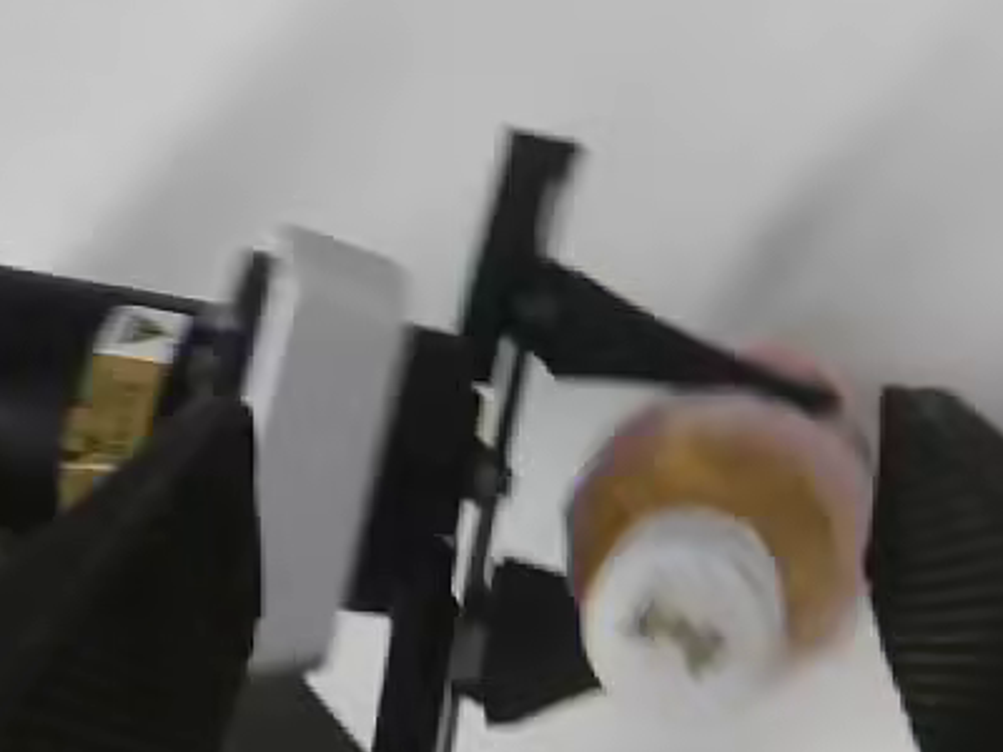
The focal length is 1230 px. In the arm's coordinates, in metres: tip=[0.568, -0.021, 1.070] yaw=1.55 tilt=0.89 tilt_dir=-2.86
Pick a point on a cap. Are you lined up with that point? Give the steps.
Cap: at (688, 617)
Spot straight below the gripper: (742, 590)
Error right in the image ≈ -0.009 m
Error up in the image ≈ -0.004 m
Image right, in the arm's axes = (cos(yaw), sin(yaw)) = (cos(1.55), sin(1.55)) = (0.021, 1.000)
Image up, in the arm's axes = (-sin(yaw), cos(yaw)) = (-1.000, 0.021)
Move = error right * image right + error up * image up = -0.009 * (0.021, 1.000) + (-0.004) * (-1.000, 0.021) = (0.004, -0.009) m
New position = tip + move = (0.568, -0.021) + (0.004, -0.009) = (0.572, -0.030) m
Length of the move = sqrt(0.004^2 + (-0.009)^2) = 0.010 m
Lined up (within 0.02 m)? 0.010 < 0.02, so yes
